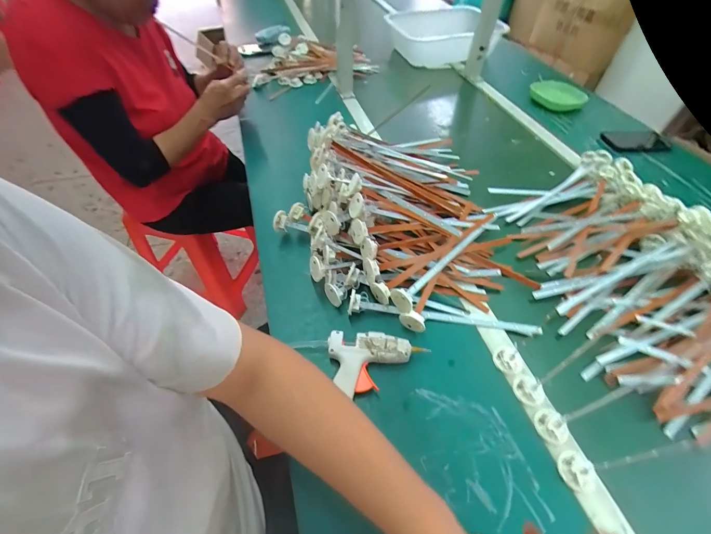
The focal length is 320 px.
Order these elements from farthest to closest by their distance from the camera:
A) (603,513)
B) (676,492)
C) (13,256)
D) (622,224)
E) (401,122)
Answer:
(401,122), (622,224), (676,492), (603,513), (13,256)

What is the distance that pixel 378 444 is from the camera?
0.28 meters

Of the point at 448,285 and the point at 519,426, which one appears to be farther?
the point at 448,285

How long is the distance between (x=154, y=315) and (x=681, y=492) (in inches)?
27.73

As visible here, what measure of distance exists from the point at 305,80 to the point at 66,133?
0.69m

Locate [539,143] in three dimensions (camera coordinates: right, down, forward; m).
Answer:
(0.508, -0.340, 0.889)

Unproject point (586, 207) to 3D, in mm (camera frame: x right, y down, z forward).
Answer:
(479, -123, 670)

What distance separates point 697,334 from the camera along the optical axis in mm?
468

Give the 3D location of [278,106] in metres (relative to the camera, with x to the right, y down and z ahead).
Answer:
(-0.235, -0.487, 0.983)

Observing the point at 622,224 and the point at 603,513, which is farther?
the point at 622,224

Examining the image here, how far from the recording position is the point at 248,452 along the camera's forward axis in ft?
1.85

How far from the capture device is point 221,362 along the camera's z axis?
26.4 centimetres

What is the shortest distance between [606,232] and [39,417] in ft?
2.55

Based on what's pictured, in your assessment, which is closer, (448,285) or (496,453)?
(496,453)

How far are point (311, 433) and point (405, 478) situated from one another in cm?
8.8

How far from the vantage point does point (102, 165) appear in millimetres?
773

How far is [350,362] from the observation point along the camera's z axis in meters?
0.43

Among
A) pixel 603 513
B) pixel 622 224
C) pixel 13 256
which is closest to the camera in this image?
pixel 13 256

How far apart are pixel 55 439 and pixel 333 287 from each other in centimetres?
36.0

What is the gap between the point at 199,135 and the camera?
2.666 feet

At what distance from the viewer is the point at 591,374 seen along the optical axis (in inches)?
17.92

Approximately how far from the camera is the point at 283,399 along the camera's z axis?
0.29m

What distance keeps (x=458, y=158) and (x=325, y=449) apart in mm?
709
